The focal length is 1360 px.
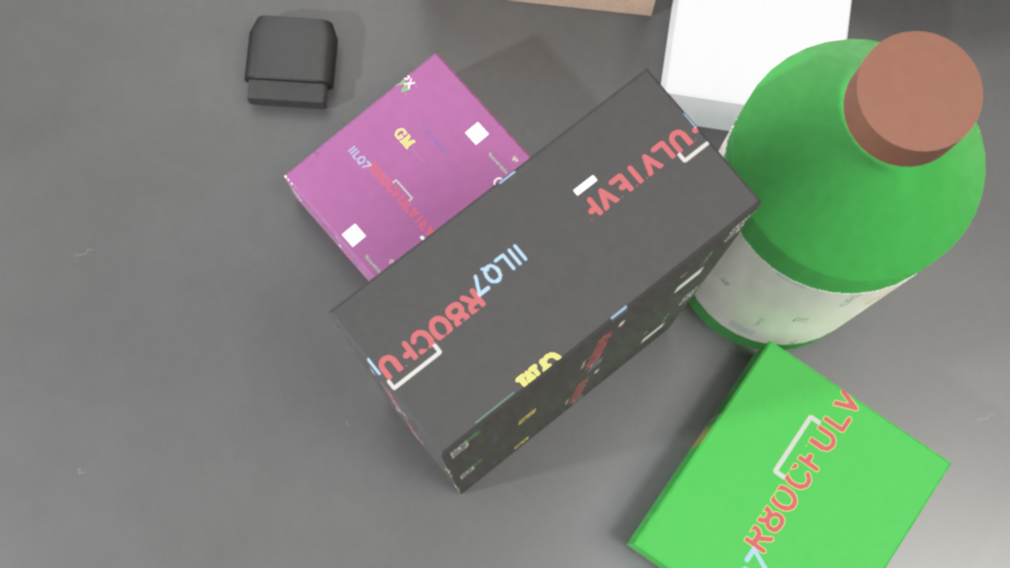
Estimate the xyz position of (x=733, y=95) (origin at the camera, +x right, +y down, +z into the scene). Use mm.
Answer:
(80, -66, 478)

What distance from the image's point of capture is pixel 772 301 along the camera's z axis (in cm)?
41.8

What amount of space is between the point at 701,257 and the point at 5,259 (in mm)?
283

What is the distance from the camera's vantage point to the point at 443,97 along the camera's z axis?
1.574ft

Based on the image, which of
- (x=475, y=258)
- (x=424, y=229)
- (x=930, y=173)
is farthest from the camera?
(x=424, y=229)

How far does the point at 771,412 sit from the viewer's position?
460mm

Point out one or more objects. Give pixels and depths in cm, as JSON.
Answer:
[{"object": "plug", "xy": [290, 61], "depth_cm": 50.1}, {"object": "box", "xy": [791, 479], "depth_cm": 45.5}]

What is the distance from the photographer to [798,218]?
1.188ft

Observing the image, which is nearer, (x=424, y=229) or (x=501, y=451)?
(x=501, y=451)

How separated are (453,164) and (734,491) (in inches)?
5.80

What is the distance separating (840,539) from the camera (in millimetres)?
451

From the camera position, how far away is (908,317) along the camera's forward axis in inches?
19.50

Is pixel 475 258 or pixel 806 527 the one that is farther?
pixel 806 527

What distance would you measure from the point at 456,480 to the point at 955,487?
193 mm

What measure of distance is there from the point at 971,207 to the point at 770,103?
6.1 centimetres

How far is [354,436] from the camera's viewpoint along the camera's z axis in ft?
1.592

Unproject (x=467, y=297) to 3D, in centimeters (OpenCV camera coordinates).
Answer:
(-0.9, 0.3, 31.3)

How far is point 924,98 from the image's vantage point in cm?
32.2
